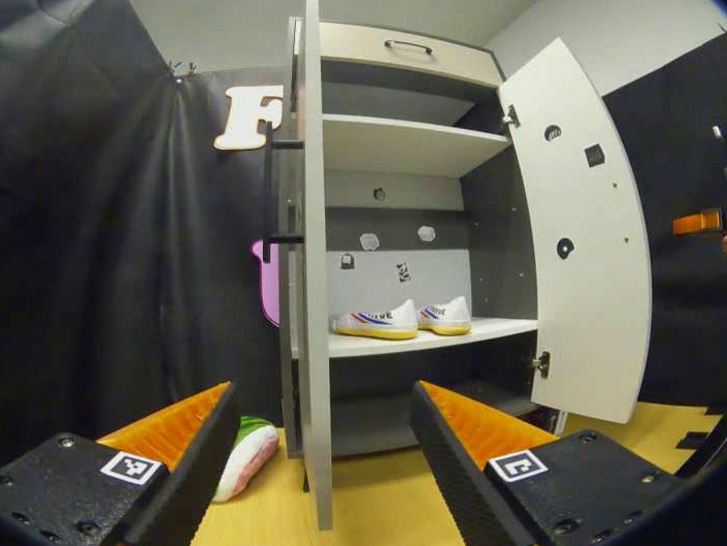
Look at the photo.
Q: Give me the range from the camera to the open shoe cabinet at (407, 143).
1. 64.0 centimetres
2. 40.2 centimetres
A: 1
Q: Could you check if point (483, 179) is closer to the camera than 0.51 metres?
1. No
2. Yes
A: 1
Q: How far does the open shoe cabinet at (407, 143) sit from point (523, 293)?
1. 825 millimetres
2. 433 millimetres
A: 2
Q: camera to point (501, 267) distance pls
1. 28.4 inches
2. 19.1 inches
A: 1
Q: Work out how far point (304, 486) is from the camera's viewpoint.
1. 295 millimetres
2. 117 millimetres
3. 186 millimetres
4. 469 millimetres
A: 4
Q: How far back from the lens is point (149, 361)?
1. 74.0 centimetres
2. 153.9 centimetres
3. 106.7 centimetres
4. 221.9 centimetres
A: 1
